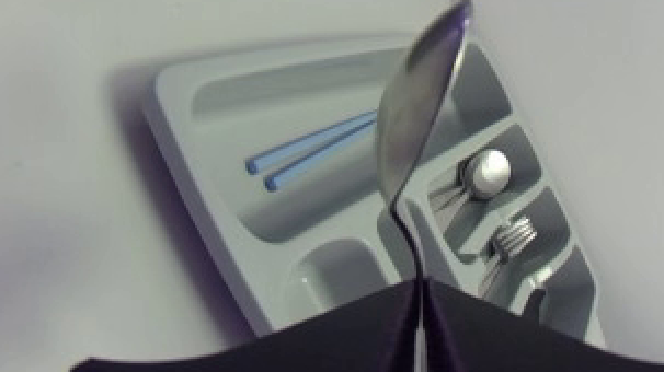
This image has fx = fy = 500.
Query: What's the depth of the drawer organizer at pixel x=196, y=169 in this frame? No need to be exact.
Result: 181mm.
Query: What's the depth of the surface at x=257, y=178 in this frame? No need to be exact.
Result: 248mm.
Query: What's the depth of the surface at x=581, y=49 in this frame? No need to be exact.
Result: 584mm.
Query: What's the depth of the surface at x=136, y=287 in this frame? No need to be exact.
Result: 179mm.
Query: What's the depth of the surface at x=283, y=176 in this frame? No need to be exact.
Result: 254mm.
